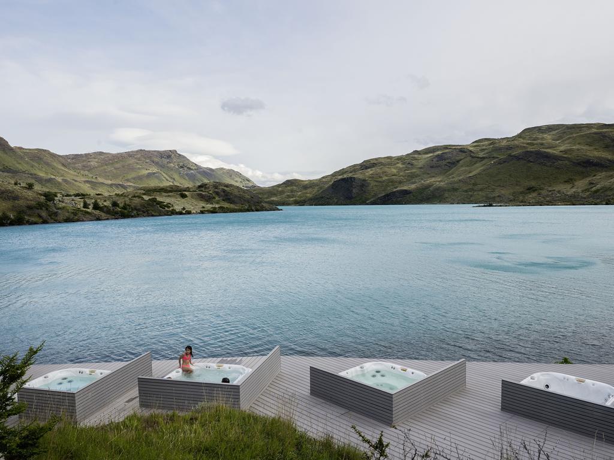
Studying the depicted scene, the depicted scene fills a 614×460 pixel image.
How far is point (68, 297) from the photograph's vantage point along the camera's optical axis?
29641 millimetres

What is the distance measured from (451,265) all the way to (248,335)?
25569mm

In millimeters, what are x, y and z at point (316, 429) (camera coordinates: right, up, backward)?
(209, -4498, -8992)

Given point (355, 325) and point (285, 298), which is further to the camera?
point (285, 298)

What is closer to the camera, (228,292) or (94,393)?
(94,393)

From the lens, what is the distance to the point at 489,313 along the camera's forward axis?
23203 millimetres

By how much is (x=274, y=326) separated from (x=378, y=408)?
1304 cm

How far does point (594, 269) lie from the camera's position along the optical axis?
35.7 m

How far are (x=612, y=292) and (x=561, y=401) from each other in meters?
23.7

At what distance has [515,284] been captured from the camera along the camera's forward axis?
99.9 ft

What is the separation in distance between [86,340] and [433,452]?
1868 centimetres

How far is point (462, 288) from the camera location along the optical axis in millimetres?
29547

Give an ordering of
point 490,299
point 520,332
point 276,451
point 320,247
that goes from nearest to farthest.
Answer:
point 276,451
point 520,332
point 490,299
point 320,247

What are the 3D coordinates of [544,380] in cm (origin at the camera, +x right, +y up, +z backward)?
(623, -394, -1050)

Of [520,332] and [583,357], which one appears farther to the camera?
[520,332]

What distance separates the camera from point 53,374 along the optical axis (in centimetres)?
1160

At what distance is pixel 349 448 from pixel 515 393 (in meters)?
4.62

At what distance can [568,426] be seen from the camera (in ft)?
29.0

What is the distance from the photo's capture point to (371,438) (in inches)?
340

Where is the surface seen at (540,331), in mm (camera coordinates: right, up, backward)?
(11547, -5025, -19766)

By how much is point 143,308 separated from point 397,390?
70.7 feet

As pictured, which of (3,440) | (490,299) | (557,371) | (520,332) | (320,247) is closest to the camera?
(3,440)

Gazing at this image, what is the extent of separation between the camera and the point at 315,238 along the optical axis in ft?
228
